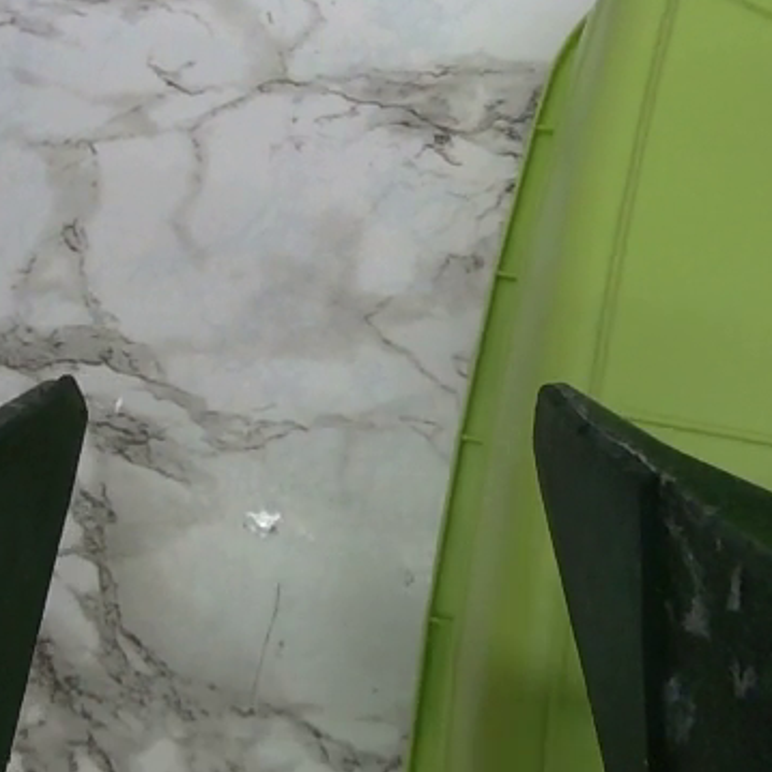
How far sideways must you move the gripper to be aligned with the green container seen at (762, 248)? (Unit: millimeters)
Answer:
I'd say 94 mm to the right.
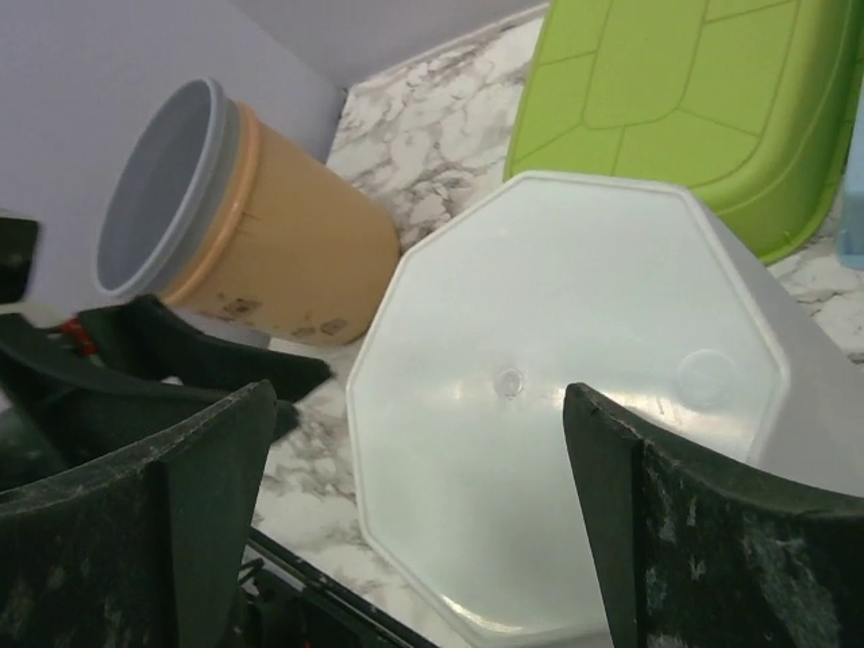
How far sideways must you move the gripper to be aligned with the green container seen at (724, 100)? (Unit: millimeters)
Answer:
I'd say 215 mm to the right.
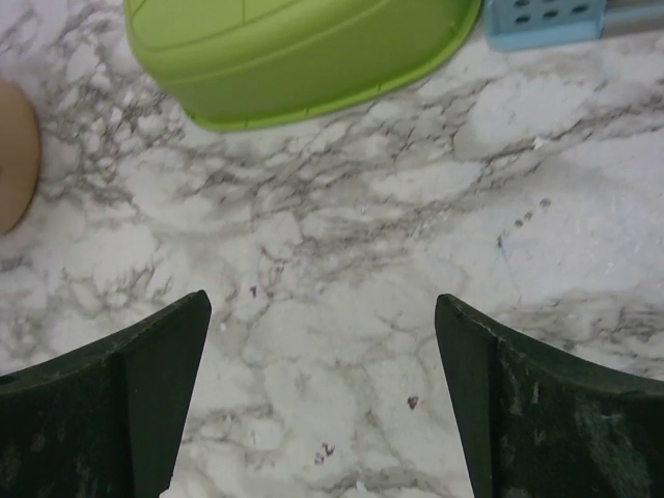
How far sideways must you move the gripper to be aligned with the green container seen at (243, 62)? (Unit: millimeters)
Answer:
I'd say 56 mm to the left.
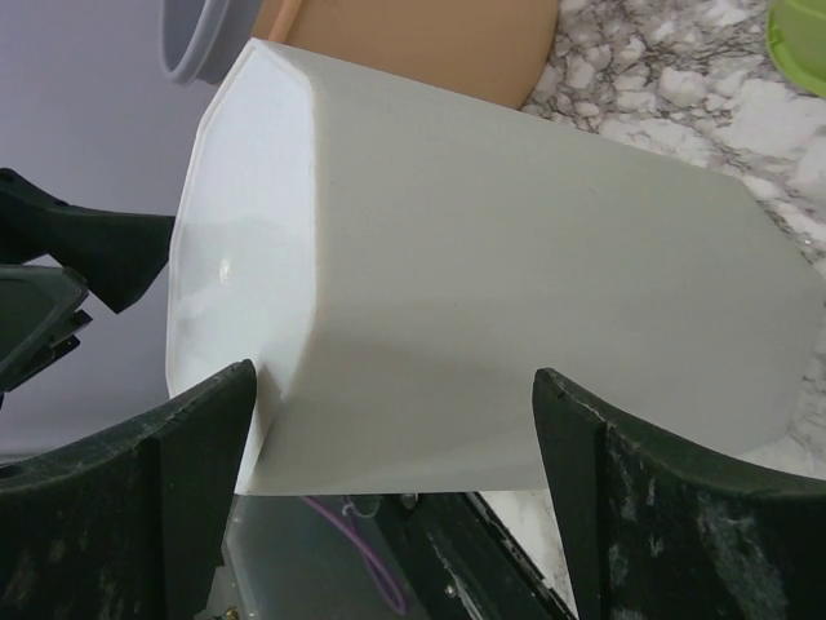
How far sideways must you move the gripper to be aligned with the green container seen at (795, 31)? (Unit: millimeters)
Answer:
I'd say 202 mm to the right.
